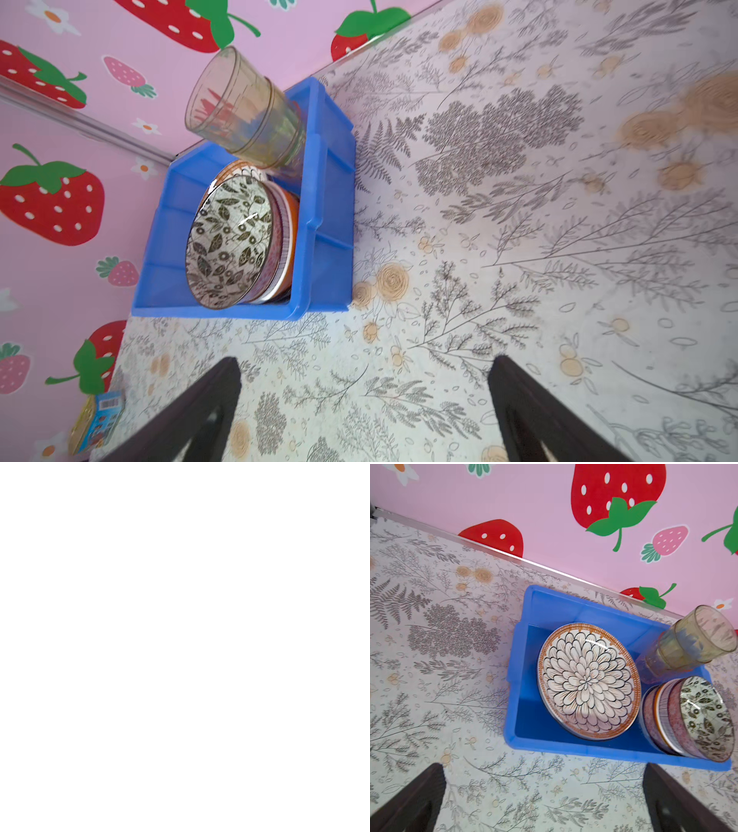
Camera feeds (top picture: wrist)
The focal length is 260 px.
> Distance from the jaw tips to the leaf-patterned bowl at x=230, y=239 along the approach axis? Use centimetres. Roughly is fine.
19 centimetres.
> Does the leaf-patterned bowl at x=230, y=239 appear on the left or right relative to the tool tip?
Left!
